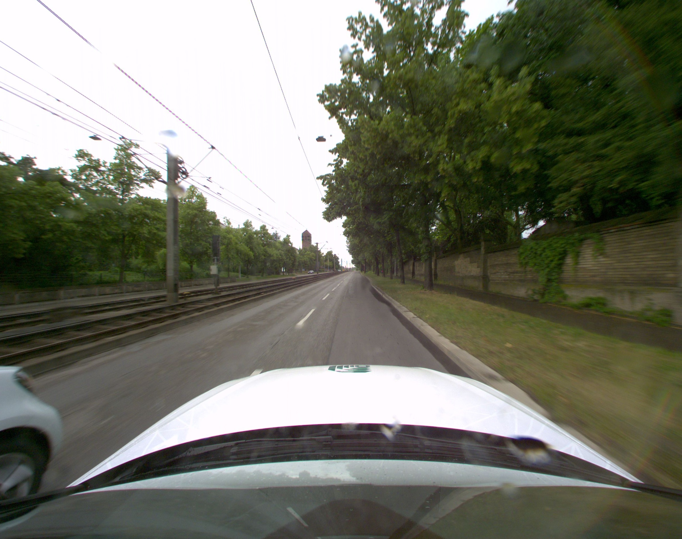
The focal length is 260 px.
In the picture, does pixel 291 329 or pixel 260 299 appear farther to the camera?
pixel 260 299

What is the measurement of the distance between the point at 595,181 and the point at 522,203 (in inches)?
254

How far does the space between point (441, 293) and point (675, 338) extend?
27.0 feet

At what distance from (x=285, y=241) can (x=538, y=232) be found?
6808 cm

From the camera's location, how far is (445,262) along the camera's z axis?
67.9 ft

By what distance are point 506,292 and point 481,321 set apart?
24.9ft

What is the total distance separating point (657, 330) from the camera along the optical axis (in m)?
5.25

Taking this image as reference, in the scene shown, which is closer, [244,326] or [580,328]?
[580,328]

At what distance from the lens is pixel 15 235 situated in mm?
14023

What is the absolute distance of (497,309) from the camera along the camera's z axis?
8121mm

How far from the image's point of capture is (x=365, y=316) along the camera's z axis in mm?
8185

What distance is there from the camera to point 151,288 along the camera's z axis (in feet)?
76.6

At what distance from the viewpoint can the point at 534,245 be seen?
9.81m

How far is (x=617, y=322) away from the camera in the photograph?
603 centimetres

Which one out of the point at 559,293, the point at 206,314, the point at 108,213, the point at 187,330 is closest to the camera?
the point at 187,330

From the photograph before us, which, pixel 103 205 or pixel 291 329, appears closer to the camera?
pixel 291 329

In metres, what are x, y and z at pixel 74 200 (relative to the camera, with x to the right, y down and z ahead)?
(-17.03, -4.21, 16.02)

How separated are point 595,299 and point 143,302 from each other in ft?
59.9

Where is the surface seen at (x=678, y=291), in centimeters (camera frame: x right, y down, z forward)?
(710, 49, 543)

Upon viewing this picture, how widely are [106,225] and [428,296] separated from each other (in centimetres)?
2498

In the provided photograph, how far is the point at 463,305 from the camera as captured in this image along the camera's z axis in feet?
28.7

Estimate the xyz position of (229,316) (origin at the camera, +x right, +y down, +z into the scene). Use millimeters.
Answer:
(-3803, 1554, 8318)

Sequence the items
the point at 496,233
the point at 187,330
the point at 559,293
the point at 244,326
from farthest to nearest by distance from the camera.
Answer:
the point at 496,233, the point at 559,293, the point at 244,326, the point at 187,330
